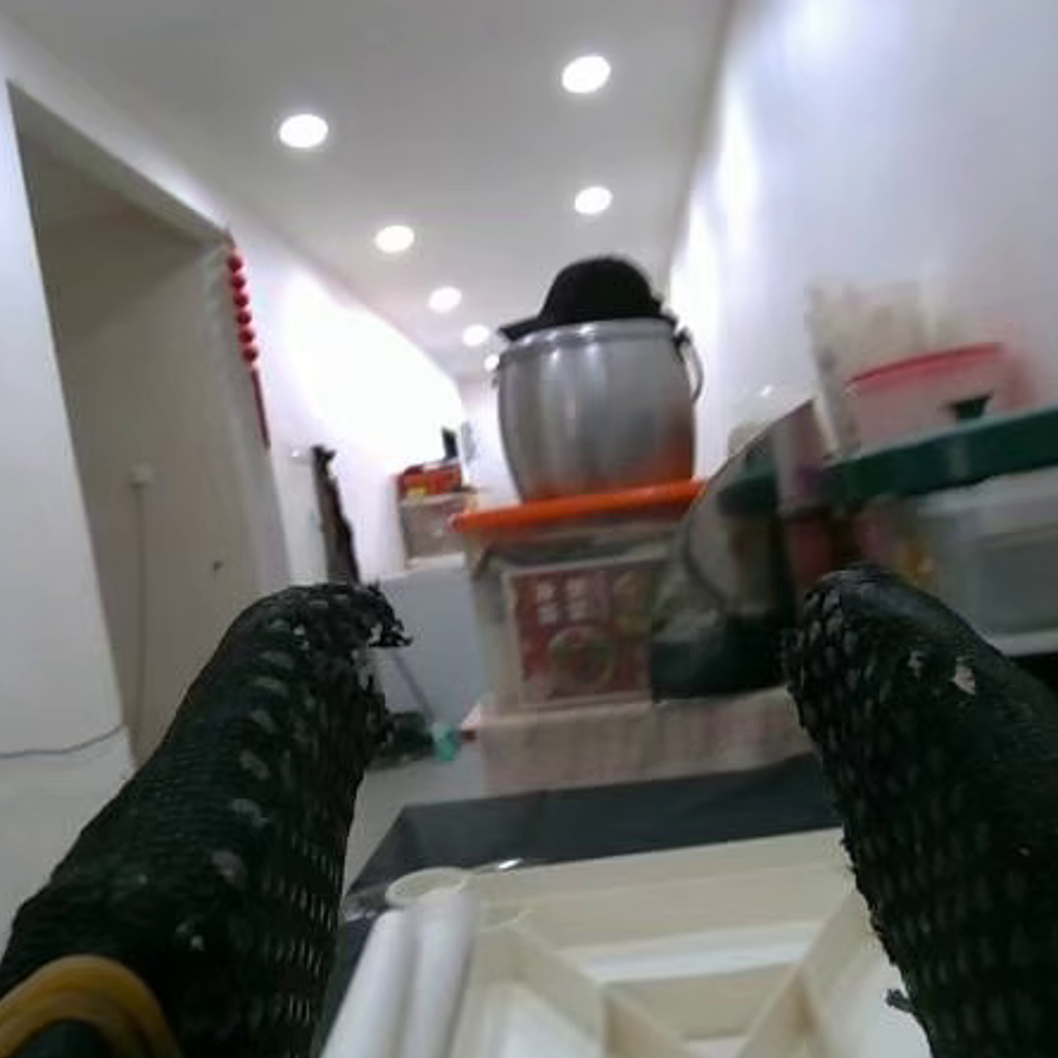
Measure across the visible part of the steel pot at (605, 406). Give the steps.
Real size ≈ 30.1 cm
Opposite edges: (499, 418), (698, 396)
Size in the image = √((698 − 499)² + (418 − 396)²) = 200 px
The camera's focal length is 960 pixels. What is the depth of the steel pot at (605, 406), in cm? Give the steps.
Distance from the camera = focal length × real size / size in the image = 960 × 30.1 / 200 = 144.5 cm
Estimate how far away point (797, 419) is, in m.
1.360
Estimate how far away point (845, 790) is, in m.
0.087
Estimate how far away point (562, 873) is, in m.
0.664
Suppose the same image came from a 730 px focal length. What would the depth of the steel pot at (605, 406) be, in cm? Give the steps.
Distance from the camera = focal length × real size / size in the image = 730 × 30.1 / 200 = 109.9 cm
